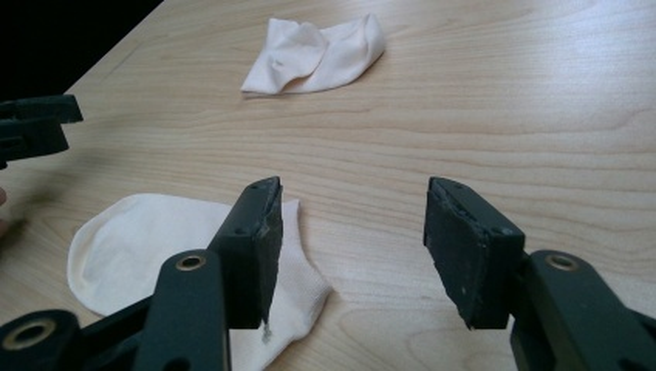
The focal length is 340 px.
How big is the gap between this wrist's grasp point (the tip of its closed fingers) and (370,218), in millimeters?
60

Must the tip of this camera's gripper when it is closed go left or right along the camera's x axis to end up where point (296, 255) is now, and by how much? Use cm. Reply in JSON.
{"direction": "left", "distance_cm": 2.4}

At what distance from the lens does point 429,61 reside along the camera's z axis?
0.747 feet

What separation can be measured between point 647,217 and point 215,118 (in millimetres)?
272

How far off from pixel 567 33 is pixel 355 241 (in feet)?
0.585

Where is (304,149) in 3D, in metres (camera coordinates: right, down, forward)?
(-0.015, -0.023, 0.219)

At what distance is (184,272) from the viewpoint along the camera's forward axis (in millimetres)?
65

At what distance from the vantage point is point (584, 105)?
165mm

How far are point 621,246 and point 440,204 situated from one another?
8.9cm

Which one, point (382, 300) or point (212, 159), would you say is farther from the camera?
point (212, 159)

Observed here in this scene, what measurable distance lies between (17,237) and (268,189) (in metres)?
0.306

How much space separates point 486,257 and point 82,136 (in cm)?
41.5

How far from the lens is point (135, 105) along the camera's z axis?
35.5 cm

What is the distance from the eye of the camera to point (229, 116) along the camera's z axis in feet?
0.901

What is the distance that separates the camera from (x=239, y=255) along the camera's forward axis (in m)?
0.072

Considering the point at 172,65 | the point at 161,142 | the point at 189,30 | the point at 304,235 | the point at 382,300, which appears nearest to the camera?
the point at 382,300

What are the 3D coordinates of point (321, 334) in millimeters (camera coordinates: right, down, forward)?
(-3, 64, 144)

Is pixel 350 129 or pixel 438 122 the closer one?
pixel 438 122

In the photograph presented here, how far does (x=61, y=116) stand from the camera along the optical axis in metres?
0.282

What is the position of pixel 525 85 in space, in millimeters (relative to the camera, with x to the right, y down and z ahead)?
(110, -55, 186)

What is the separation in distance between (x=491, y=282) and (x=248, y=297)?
53 millimetres

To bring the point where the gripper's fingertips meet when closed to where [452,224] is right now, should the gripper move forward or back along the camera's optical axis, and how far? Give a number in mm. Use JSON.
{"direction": "back", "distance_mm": 30}

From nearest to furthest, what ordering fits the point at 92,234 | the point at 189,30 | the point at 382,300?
the point at 382,300 < the point at 92,234 < the point at 189,30

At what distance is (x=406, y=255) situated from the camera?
0.151 m

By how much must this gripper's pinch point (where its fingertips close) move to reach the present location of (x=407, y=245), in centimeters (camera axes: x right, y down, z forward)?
(2.8, 2.1, 4.2)

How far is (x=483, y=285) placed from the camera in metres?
0.071

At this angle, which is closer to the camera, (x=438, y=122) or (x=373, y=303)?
(x=373, y=303)
